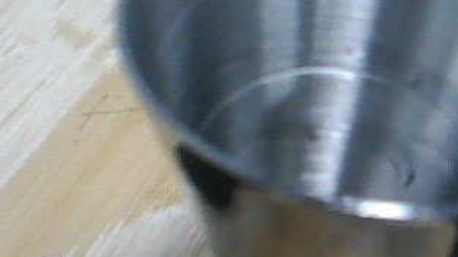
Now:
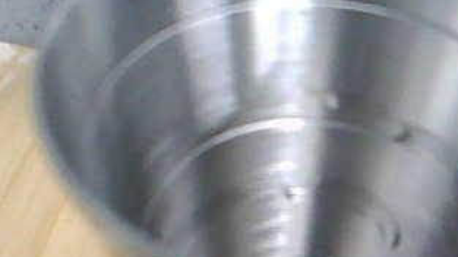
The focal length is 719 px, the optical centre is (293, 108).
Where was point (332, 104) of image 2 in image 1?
moved
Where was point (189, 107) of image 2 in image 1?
moved
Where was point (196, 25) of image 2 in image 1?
moved
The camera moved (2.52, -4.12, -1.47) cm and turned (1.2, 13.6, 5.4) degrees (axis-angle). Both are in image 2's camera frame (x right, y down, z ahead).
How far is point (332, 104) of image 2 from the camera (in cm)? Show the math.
In image 1: it moved, so can't triangulate
Estimated depth ≈ 11.3 cm
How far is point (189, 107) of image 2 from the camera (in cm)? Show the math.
In image 1: it moved, so can't triangulate
Estimated depth ≈ 10.4 cm
